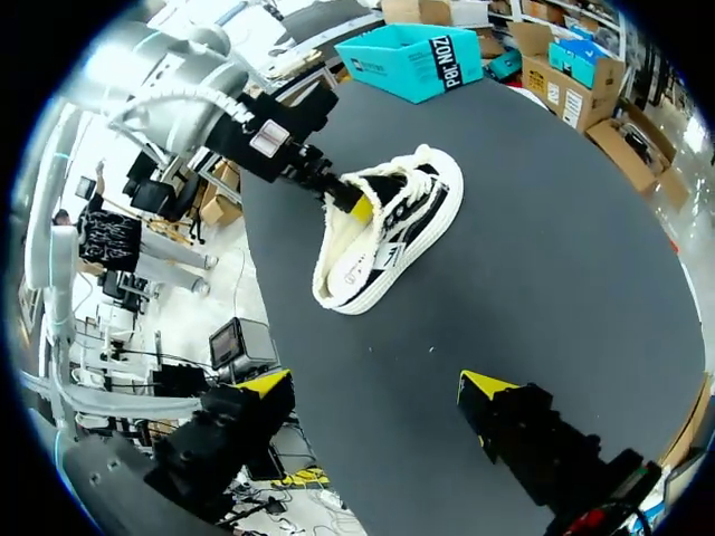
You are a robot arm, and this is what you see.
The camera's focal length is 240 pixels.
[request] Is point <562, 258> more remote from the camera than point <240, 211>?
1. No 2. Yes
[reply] 1
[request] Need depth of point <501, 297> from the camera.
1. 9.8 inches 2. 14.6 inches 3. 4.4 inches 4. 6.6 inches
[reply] 1
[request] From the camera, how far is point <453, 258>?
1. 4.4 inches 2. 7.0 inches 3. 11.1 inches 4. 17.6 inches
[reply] 3
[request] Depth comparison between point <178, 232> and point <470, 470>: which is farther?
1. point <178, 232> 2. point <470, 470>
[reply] 1
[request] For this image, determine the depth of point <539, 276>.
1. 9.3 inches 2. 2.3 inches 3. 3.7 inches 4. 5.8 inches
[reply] 1
